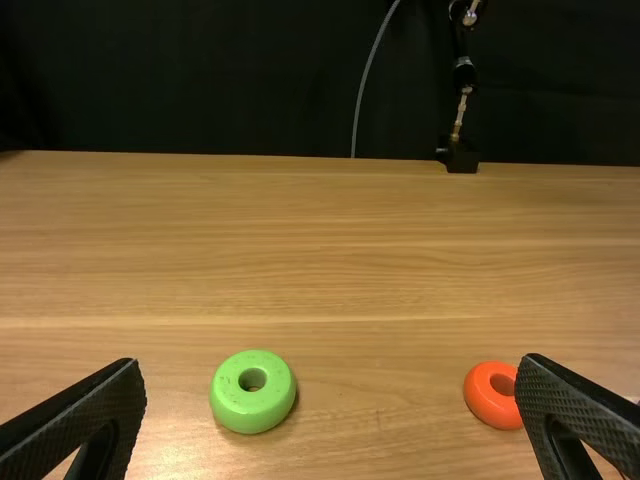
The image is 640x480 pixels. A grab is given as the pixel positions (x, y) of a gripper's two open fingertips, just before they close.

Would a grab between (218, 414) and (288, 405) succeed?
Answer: No

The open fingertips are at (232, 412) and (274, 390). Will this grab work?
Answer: No

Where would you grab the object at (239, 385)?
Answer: [[193, 403], [310, 389]]

